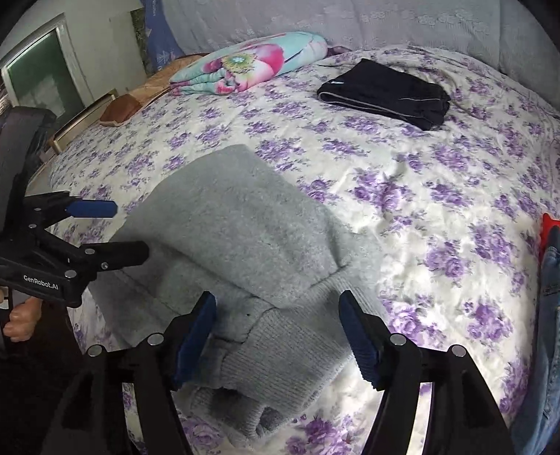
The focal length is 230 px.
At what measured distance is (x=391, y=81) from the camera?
1.225ft

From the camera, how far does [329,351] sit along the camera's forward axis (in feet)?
0.338

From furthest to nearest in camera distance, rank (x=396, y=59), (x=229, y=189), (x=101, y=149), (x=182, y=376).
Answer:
(x=101, y=149) → (x=396, y=59) → (x=229, y=189) → (x=182, y=376)

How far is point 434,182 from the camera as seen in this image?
0.237 meters

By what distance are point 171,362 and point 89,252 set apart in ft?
0.303

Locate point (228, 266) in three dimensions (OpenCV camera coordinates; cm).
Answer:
(-3.1, 2.3, 13.1)

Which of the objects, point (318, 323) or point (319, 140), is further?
point (319, 140)

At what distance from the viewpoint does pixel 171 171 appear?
0.338 m

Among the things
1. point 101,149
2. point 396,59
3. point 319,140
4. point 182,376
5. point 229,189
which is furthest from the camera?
point 101,149

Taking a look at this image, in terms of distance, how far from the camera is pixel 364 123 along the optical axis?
33.7 centimetres

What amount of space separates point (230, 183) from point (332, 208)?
0.356 ft

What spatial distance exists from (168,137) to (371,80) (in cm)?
45.4

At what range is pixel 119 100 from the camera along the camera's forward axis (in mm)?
668

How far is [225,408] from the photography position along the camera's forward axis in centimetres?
9.0

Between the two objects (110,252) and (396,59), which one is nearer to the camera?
(110,252)

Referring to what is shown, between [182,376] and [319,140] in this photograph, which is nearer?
[182,376]

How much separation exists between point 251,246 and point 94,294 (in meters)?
0.157

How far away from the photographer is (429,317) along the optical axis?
142 mm

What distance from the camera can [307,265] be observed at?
0.130m

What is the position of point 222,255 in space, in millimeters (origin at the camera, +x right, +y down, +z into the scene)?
(-35, 17, 135)

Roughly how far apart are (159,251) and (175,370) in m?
0.112

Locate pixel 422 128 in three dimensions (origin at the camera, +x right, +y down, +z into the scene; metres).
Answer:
(0.261, -0.186, 0.326)

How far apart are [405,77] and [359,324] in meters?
0.528
